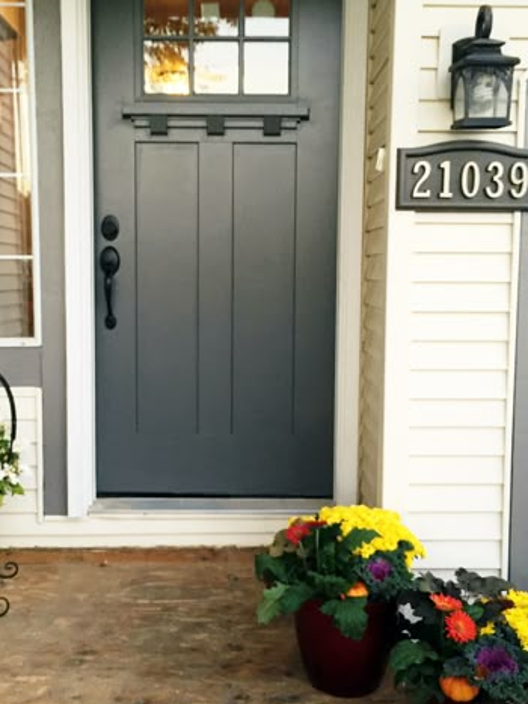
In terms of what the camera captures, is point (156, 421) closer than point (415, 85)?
No

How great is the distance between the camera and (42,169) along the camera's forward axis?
2.82 meters

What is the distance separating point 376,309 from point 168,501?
44.9 inches

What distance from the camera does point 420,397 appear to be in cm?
245

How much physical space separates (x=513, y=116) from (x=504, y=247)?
40 centimetres

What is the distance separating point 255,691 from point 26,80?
2.22m

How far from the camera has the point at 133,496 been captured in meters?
3.09

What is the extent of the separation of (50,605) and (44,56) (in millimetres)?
1932

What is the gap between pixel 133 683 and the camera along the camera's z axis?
2.11 meters

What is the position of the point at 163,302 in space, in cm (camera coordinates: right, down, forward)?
(-40, -20, 303)

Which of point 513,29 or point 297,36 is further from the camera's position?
point 297,36

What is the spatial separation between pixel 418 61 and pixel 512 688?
1.74 metres

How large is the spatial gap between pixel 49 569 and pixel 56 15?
2020 millimetres

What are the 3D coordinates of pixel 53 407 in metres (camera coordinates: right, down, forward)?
(-0.80, 0.21, 2.91)

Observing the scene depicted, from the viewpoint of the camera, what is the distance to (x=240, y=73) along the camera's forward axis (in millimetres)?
2929

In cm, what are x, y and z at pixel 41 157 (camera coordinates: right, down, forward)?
(-82, -72, 281)

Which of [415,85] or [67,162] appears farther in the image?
[67,162]

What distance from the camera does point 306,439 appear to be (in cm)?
311

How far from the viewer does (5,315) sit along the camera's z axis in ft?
9.55

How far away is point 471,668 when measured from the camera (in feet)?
6.04

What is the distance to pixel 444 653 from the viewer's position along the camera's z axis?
6.30ft
